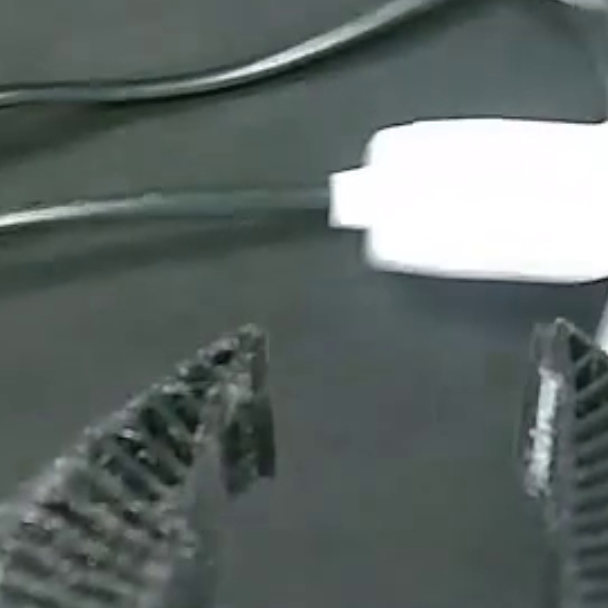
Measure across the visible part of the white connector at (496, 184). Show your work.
Real size ≈ 3.2 cm
Endpoints: (494, 120), (500, 279)
Size in pixels = √((500 - 494)² + (279 - 120)²) = 159 px
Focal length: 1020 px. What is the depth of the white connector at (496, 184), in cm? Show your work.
Depth = focal length · real size / size in pixels = 1020 · 3.2 / 159 = 20.5 cm
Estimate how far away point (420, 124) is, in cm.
21.7
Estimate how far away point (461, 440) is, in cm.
20.6
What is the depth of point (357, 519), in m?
0.201
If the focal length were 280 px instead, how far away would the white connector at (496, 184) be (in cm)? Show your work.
Depth = focal length · real size / size in pixels = 280 · 3.2 / 159 = 5.6 cm
